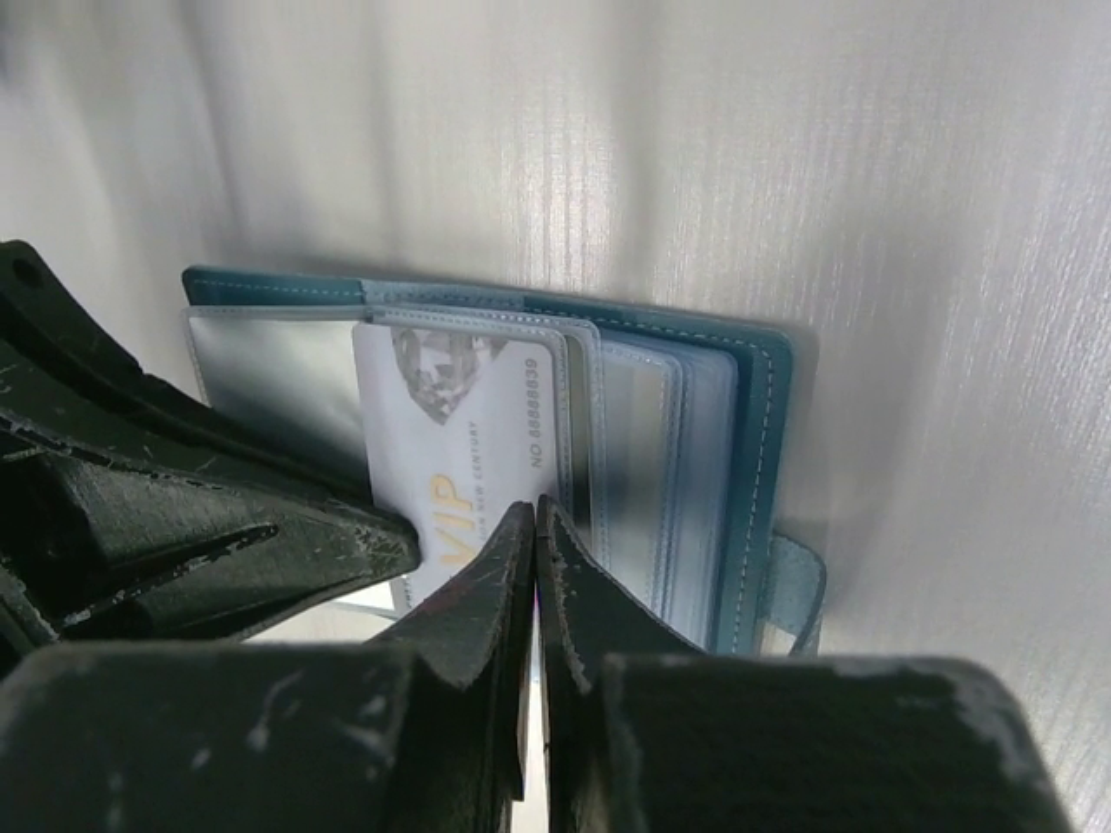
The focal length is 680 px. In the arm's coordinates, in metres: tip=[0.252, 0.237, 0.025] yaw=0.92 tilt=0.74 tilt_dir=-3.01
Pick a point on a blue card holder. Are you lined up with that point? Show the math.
Blue card holder: pixel (769, 580)
Where the gripper would land if lowered straight down: (572, 489)
Error right in the image: about 0.048 m
Error up in the image: about -0.006 m
Image right, in the arm's axes = (cos(yaw), sin(yaw)) = (cos(0.92), sin(0.92)) = (0.606, 0.796)
Image up, in the arm's axes = (-sin(yaw), cos(yaw)) = (-0.796, 0.606)
Move = error right * image right + error up * image up = 0.048 * (0.606, 0.796) + (-0.006) * (-0.796, 0.606) = (0.034, 0.035) m
Goal = tip + move = (0.252, 0.237) + (0.034, 0.035) = (0.286, 0.272) m
Length of the move = sqrt(0.034^2 + 0.035^2) = 0.049 m
Lined up (within 0.02 m)? 0.049 >= 0.02, so no
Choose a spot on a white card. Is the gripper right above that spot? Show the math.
White card: pixel (457, 403)
Where the gripper would land if lowered straight down: (572, 489)
Error right in the image: about -0.023 m
Error up in the image: about 0.022 m
Image right, in the arm's axes = (cos(yaw), sin(yaw)) = (cos(0.92), sin(0.92)) = (0.606, 0.796)
Image up, in the arm's axes = (-sin(yaw), cos(yaw)) = (-0.796, 0.606)
Move = error right * image right + error up * image up = -0.023 * (0.606, 0.796) + 0.022 * (-0.796, 0.606) = (-0.031, -0.005) m
Goal = tip + move = (0.252, 0.237) + (-0.031, -0.005) = (0.221, 0.232) m
Length of the move = sqrt((-0.031)^2 + (-0.005)^2) = 0.031 m
Lined up (within 0.02 m)? 0.031 >= 0.02, so no
